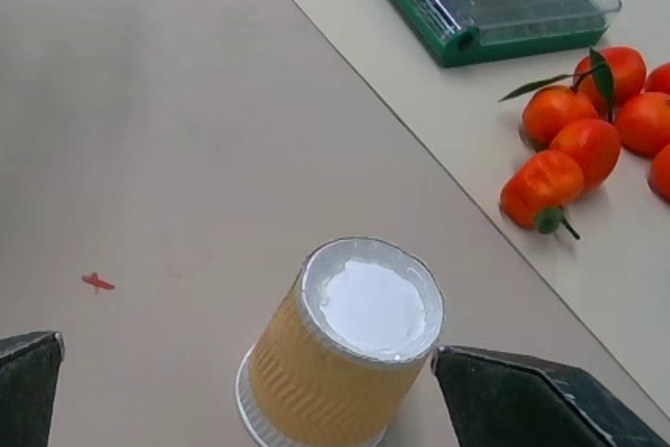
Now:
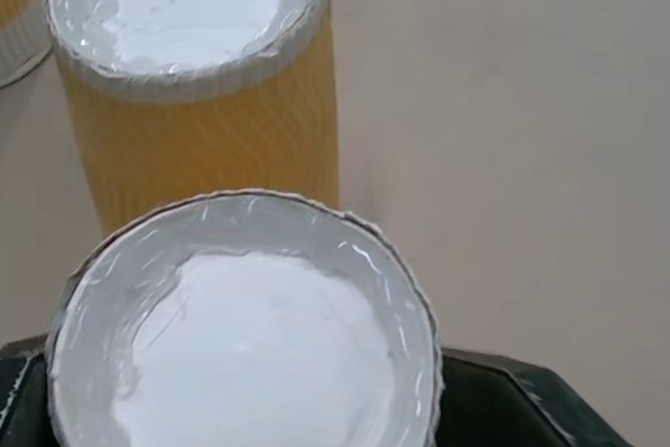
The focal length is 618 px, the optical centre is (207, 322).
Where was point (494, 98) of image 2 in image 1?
[223, 171]
